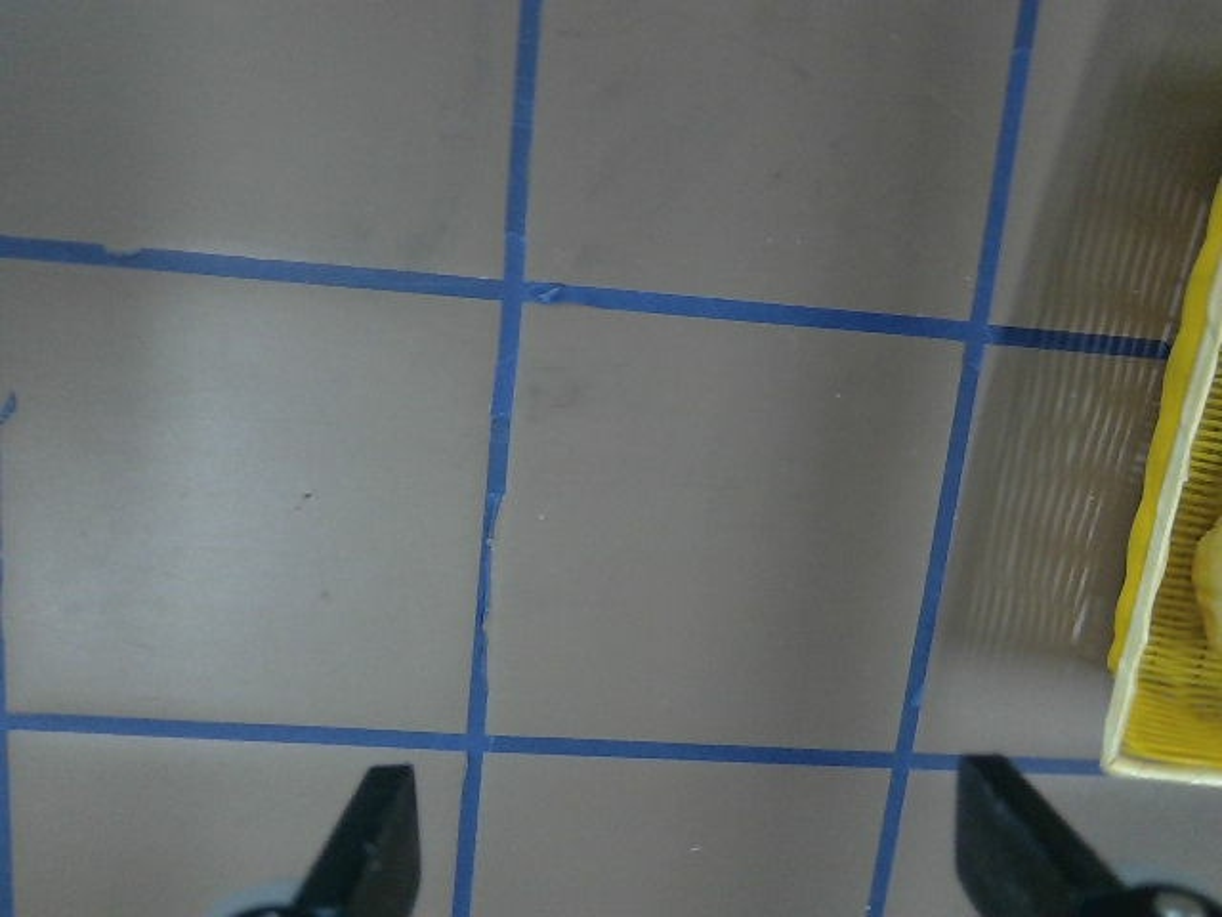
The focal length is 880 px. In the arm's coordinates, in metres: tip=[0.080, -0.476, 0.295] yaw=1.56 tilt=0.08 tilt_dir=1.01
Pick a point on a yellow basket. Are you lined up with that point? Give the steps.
Yellow basket: pixel (1165, 715)
Going straight down, the gripper lands at: (601, 494)
Offset right in the picture ≈ 0.292 m
Offset up in the picture ≈ -0.120 m
Picture right, in the arm's axes = (cos(yaw), sin(yaw)) = (cos(1.56), sin(1.56)) = (0.011, 1.000)
Picture up, in the arm's axes = (-sin(yaw), cos(yaw)) = (-1.000, 0.011)
Move = offset right × picture right + offset up × picture up = 0.292 × (0.011, 1.000) + (-0.120) × (-1.000, 0.011) = (0.123, 0.291) m
New position = tip + move = (0.080, -0.476) + (0.123, 0.291) = (0.203, -0.185) m
Distance to move = √(0.123² + 0.291²) = 0.316 m
Lined up (within 0.02 m)? 0.316 ≥ 0.02, so no
